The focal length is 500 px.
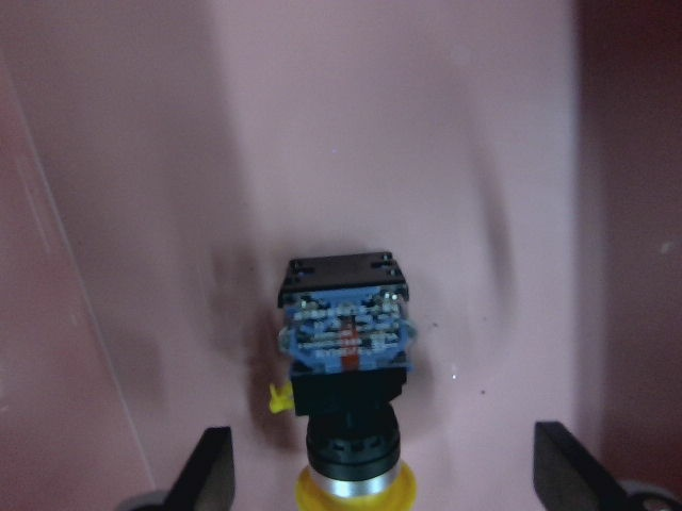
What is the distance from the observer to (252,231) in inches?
5.88

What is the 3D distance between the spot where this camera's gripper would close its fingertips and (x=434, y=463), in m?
0.035

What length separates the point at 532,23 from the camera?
0.441 feet

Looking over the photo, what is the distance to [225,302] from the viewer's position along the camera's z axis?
15.6 centimetres

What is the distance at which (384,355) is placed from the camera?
13.3cm

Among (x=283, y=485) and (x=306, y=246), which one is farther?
(x=283, y=485)

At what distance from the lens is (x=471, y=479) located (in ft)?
0.604

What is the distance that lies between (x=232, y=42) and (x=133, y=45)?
0.085 feet

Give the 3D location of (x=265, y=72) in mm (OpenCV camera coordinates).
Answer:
(-21, -51, 136)

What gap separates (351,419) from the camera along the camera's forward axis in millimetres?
140

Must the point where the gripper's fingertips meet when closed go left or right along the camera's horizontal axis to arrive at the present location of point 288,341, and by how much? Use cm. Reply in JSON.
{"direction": "left", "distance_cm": 2.7}

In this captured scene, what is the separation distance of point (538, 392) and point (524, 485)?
41 millimetres

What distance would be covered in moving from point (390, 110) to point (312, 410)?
87 millimetres

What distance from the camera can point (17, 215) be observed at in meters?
0.143

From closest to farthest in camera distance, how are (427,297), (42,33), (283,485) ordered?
(42,33) < (427,297) < (283,485)

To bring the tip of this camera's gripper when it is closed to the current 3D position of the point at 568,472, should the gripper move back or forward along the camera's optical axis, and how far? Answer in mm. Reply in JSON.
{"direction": "back", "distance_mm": 38}

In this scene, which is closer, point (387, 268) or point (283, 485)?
point (387, 268)

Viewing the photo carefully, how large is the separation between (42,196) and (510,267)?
0.142 m

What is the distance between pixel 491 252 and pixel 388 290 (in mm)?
44

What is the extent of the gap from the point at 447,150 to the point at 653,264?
3.10 inches

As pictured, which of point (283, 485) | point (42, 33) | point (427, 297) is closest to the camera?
point (42, 33)

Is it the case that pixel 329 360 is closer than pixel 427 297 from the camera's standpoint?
Yes

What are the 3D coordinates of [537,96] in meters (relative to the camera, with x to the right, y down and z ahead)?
(0.056, -0.046, 0.141)

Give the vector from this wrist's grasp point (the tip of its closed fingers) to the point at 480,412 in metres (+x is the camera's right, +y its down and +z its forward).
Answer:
(0.036, -0.003, 0.014)

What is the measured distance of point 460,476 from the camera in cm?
18.3

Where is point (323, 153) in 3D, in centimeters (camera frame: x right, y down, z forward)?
(-0.6, -3.0, 14.3)

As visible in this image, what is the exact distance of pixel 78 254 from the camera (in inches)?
5.81
